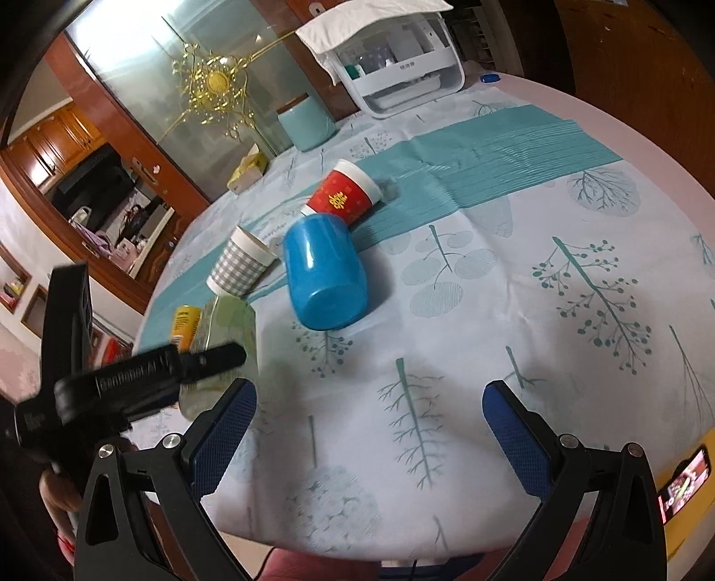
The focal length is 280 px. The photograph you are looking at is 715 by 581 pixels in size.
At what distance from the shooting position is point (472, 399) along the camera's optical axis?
0.553 feet

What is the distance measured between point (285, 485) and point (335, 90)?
3.051 ft

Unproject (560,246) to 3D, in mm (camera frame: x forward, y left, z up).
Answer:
(192, -165, 52)

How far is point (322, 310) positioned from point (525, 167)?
0.928ft

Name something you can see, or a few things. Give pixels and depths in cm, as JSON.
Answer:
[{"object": "round table", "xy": [514, 233], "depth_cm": 22.1}, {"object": "teal canister", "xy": [309, 123], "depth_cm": 54.4}, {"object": "blue cup", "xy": [324, 277], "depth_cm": 21.3}, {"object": "tissue box", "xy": [248, 172], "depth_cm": 64.5}]

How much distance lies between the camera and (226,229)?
1.850ft

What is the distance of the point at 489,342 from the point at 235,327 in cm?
19.8

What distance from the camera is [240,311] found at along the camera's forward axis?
222 millimetres

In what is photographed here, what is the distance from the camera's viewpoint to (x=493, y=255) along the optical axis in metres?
0.219

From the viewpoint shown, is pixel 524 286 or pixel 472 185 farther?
pixel 472 185

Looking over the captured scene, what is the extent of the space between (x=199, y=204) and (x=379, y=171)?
81.3cm

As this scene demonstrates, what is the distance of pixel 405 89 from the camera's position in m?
0.463

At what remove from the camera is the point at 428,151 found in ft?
1.175

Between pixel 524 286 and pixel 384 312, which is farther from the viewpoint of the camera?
pixel 384 312

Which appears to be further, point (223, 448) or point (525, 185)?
point (525, 185)

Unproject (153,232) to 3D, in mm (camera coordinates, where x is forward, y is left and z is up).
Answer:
(1420, 1517, 526)

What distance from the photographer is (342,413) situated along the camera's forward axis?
8.08 inches

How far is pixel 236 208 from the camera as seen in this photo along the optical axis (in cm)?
61.3
